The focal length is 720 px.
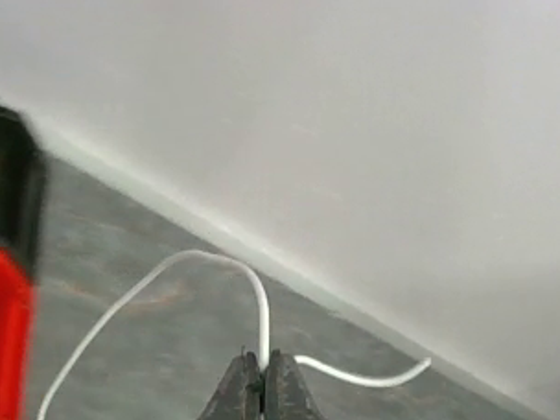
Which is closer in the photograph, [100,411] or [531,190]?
[100,411]

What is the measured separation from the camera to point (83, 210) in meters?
0.64

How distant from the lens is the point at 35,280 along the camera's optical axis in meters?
0.54

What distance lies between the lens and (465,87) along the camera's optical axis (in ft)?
1.86

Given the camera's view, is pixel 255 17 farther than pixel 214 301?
No

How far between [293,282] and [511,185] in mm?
239

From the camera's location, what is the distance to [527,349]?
0.81 metres

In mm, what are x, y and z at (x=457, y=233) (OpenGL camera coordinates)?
(168, -23, -687)

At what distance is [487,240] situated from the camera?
2.255 feet

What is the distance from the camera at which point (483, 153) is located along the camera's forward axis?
611 millimetres

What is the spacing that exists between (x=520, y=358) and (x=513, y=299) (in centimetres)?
11.7

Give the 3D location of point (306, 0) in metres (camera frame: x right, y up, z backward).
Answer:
(0.019, 0.149, -0.535)

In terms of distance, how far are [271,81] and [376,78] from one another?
3.30 inches

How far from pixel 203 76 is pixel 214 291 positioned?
0.20 meters

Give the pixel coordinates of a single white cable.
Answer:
(94, 328)

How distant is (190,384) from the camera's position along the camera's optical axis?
2.027 ft

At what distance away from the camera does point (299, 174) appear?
66.3 centimetres
